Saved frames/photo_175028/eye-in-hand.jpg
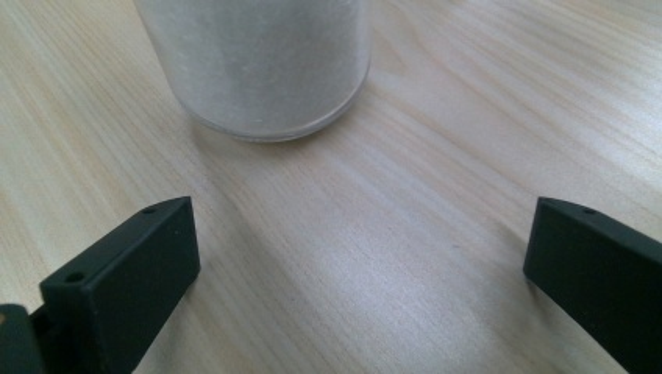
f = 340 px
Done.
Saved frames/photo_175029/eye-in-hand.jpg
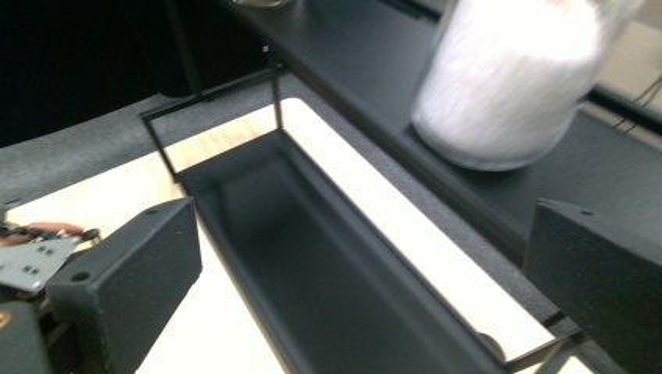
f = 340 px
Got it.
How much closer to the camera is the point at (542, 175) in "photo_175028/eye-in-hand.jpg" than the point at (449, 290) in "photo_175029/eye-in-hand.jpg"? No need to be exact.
317 mm

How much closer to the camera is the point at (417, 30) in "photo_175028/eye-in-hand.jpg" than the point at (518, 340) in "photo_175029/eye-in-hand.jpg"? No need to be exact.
239 mm

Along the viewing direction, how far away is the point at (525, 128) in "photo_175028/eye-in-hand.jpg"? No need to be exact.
142 mm

